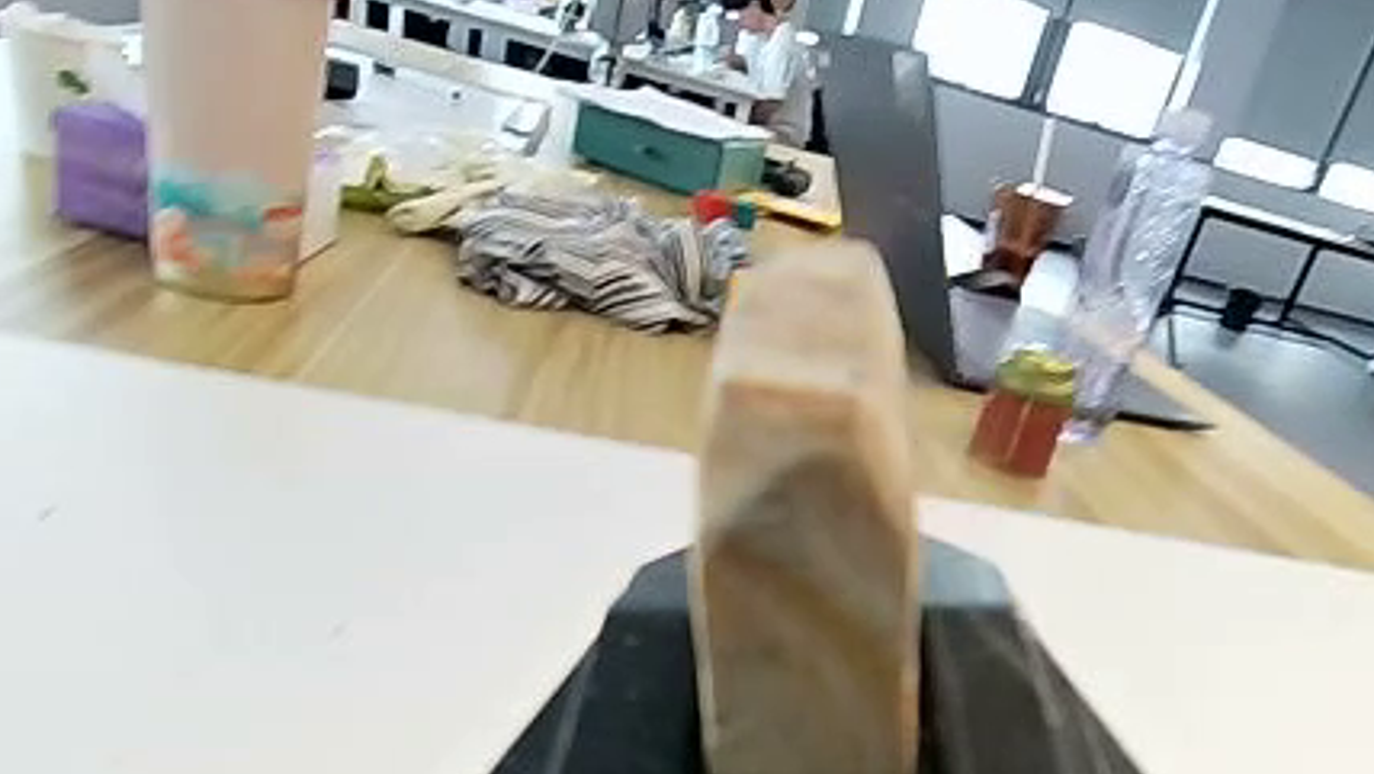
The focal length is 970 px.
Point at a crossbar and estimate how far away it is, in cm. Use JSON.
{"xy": [807, 579], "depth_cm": 5.9}
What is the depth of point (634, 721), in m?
0.065
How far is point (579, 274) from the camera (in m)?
0.609
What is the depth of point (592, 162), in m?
1.093
